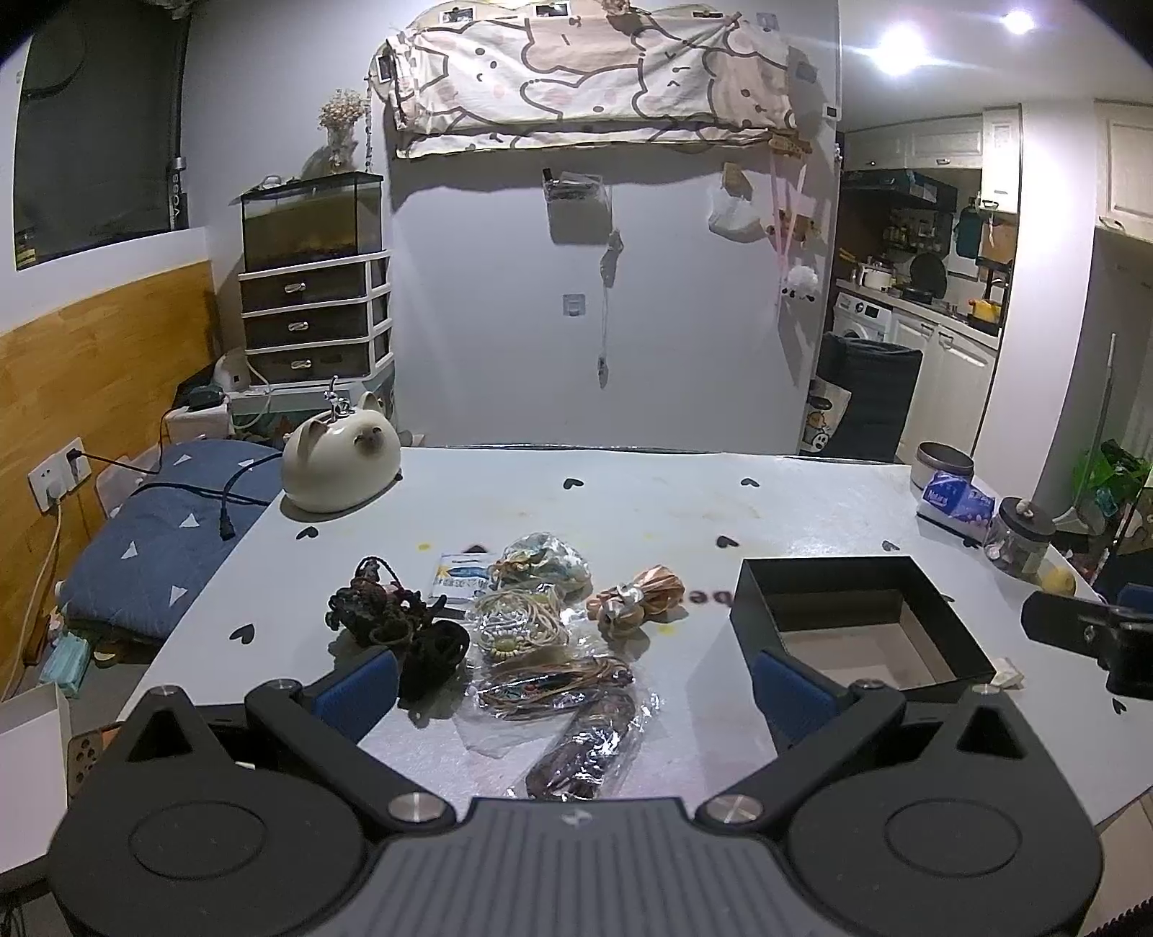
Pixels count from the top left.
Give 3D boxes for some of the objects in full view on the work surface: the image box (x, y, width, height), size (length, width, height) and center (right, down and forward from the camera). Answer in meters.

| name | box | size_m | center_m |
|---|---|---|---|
| copper ribbon bundle | [586, 565, 99, 74] | [0.086, 0.063, 0.038] | [0.051, 0.120, 0.489] |

